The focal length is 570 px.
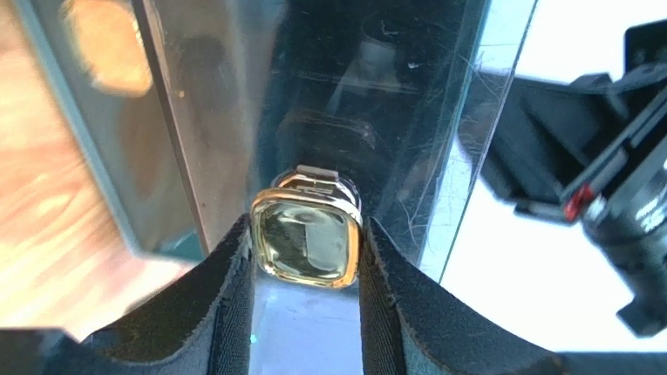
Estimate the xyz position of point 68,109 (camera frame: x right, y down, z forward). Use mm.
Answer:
(-113, -33, 234)

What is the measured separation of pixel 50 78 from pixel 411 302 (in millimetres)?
190

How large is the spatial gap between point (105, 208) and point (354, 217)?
199 mm

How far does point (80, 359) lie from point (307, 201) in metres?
0.093

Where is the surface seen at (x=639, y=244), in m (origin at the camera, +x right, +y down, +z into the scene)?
(0.168, 0.031, 0.319)

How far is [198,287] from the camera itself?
9.7 cm

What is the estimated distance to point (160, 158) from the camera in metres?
0.288

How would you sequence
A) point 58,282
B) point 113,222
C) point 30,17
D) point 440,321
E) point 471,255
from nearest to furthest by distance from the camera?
point 440,321
point 30,17
point 58,282
point 113,222
point 471,255

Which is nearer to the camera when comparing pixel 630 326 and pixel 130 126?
pixel 130 126

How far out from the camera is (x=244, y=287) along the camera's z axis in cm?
9.8

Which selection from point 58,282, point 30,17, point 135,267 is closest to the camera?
point 30,17

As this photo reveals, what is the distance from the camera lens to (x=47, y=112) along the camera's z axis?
22.6 cm

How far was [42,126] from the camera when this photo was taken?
8.81 inches

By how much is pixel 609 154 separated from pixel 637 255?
2.70 inches

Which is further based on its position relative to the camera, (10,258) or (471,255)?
(471,255)

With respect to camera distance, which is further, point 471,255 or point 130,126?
point 471,255

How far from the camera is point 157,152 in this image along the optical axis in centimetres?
28.4

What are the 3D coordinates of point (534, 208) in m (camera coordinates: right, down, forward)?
(0.108, 0.011, 0.310)

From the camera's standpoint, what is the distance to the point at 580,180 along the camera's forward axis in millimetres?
288

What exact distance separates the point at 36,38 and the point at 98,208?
0.332 ft

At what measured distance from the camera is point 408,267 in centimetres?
11.1

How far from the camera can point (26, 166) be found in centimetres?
21.8

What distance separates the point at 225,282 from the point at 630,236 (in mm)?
285
